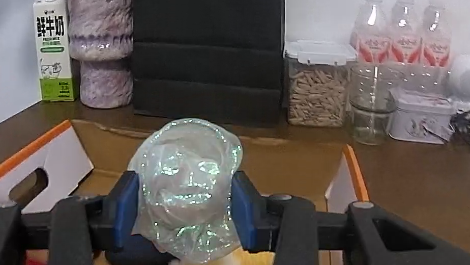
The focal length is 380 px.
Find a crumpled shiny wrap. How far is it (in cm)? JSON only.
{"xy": [189, 181], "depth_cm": 13.6}
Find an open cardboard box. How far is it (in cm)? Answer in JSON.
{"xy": [82, 161], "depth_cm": 45.3}
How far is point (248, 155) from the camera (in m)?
0.40
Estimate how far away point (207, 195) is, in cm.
13.3
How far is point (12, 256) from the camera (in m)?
0.07
